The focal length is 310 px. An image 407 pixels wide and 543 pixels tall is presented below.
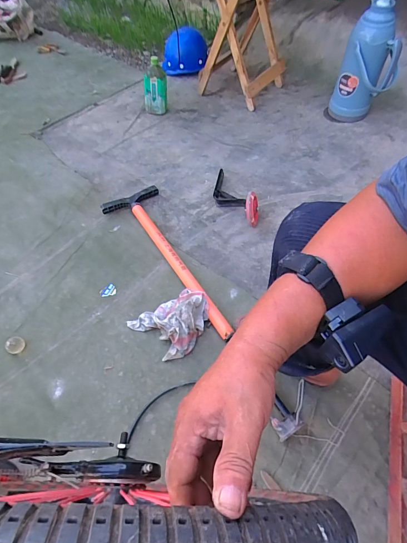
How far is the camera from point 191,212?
105.0cm

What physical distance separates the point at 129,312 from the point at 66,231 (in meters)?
0.372

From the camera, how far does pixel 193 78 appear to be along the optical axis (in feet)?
4.762

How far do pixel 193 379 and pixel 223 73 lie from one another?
1.392 meters

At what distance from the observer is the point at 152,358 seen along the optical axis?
768mm

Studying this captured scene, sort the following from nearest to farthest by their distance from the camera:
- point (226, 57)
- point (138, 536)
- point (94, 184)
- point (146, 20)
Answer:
point (138, 536) < point (94, 184) < point (226, 57) < point (146, 20)

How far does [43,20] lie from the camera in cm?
194.8

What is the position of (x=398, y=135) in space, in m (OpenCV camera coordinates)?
(0.758, -0.528, 1.213)

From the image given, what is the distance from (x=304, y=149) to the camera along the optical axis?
3.933ft

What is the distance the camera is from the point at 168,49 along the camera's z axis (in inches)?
62.92

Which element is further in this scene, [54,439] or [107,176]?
[107,176]

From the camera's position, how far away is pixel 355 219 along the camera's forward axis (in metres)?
0.297

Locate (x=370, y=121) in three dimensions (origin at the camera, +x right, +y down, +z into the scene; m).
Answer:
(0.678, -0.613, 1.272)

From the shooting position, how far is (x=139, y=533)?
0.167m

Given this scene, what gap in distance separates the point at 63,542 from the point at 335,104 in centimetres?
146.1

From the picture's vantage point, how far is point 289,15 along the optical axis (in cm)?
148.8

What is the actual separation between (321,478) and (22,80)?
2.006m

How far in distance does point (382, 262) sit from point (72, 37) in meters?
2.348

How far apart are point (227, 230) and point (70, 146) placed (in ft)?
2.529

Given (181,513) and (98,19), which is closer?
(181,513)

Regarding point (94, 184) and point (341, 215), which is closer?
point (341, 215)

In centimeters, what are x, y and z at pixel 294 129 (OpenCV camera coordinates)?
(37.3, -58.3, 128.1)

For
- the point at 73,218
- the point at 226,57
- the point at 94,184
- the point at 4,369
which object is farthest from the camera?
the point at 226,57
